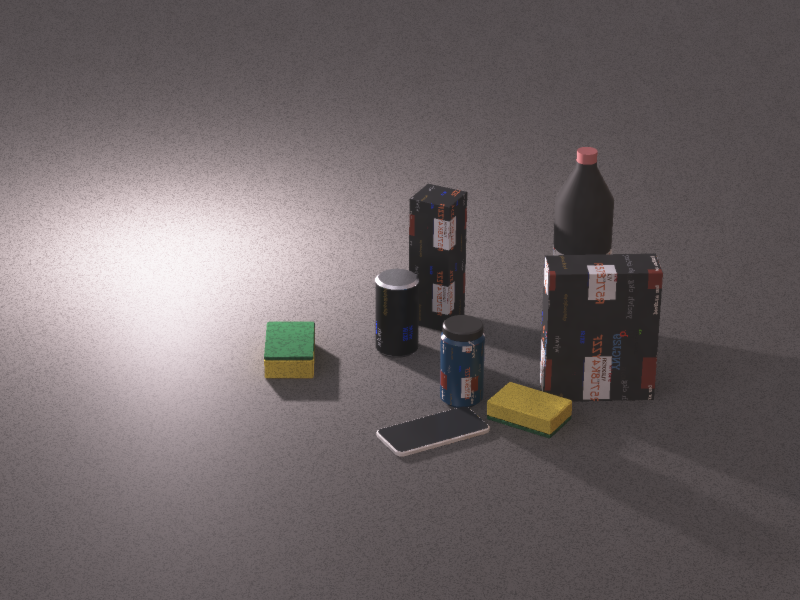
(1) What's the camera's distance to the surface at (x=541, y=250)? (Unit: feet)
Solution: Approximately 11.6 ft.
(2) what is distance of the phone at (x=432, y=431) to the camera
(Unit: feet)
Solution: Approximately 9.8 ft.
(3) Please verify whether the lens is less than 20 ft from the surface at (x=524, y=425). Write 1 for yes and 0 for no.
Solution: 1
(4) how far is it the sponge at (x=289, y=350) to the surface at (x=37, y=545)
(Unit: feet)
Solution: Approximately 1.8 ft.
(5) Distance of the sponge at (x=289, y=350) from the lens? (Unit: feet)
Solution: Approximately 10.3 ft.
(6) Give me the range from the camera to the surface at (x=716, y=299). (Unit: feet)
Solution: Approximately 11.0 ft.
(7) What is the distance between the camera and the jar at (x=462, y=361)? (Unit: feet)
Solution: Approximately 9.9 ft.
